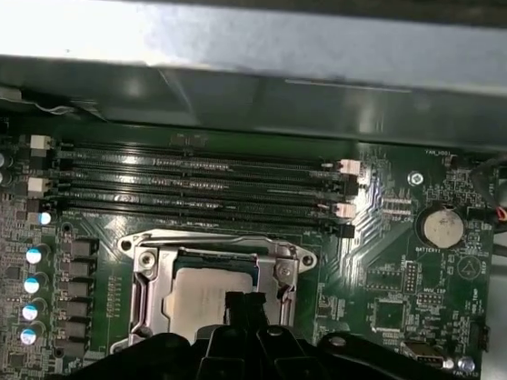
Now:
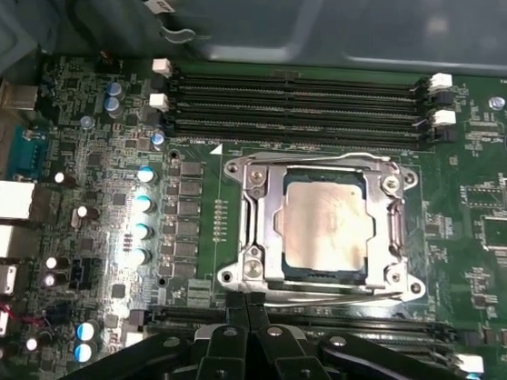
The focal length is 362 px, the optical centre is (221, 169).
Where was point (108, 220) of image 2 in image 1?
[4, 293]
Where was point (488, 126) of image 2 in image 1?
[401, 204]
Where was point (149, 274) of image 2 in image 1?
[46, 345]
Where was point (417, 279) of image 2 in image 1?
hidden
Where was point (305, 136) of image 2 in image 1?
[203, 213]
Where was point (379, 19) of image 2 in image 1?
[270, 118]
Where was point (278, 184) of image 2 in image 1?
[168, 268]
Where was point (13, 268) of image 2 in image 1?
out of view
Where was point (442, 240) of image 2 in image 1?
[333, 322]
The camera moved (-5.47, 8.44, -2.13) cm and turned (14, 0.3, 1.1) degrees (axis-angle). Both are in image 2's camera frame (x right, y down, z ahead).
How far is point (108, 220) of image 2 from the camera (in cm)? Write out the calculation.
Match in image 1: (4, 293)
Lens distortion: small
Without the rotation = (4, 293) rotated by (-14, -0.3, -1.1) degrees = (-23, 409)
Shift in y = 409 - 220 = 189 px
Pixels from centre = 409 - 169 = 240 px
Depth = (focal length × move down - pixels from centre × move ahead) / shift = (362 × 8.44 - 240 × (-2.13)) / 189 = (3055.28 - (-511.2)) / 189 = 3566.48 / 189 = 18.9 cm
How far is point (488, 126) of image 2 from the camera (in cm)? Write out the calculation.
Match in image 1: (401, 204)
Lens distortion: small
Without the rotation = (401, 204) rotated by (-14, -0.3, -1.1) degrees = (410, 293)
Shift in y = 293 - 126 = 167 px
Pixels from centre = 293 - 169 = 124 px
Depth = (focal length × move down - pixels from centre × move ahead) / shift = (362 × 8.44 - 124 × (-2.13)) / 167 = (3055.28 - (-264.12)) / 167 = 3319.4 / 167 = 19.9 cm
